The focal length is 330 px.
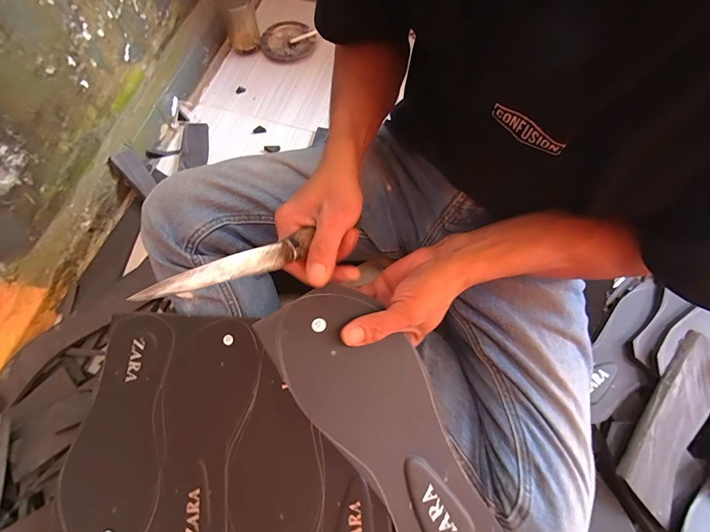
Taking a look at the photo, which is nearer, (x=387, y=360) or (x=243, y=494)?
(x=387, y=360)

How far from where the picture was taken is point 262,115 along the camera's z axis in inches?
25.57

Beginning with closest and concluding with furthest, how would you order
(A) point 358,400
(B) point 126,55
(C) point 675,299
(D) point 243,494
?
(A) point 358,400, (D) point 243,494, (C) point 675,299, (B) point 126,55

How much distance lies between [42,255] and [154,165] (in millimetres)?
224

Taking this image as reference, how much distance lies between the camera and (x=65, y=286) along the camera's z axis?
508 millimetres

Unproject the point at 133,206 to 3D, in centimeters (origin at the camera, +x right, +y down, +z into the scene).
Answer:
(-38.7, -10.5, 57.5)

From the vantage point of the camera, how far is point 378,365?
0.891 ft

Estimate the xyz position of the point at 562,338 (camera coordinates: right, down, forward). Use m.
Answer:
(0.236, 0.082, 0.372)

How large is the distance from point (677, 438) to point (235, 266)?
553 mm

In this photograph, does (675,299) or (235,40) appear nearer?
(675,299)

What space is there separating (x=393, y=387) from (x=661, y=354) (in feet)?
1.423

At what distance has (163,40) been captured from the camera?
2.073 ft

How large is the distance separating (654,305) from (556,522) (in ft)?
1.227

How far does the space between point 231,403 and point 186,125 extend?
531 mm

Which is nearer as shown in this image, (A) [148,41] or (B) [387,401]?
(B) [387,401]

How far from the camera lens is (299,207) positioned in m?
0.275

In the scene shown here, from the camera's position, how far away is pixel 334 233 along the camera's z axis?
0.867 ft

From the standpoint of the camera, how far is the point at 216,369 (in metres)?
0.366

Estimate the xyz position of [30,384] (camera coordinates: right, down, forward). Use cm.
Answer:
(-43.3, 15.8, 44.0)

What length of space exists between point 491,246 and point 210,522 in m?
0.394

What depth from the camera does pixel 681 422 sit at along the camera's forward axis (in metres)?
0.411

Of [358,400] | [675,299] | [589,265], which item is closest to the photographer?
[358,400]

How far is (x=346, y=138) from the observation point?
11.94 inches
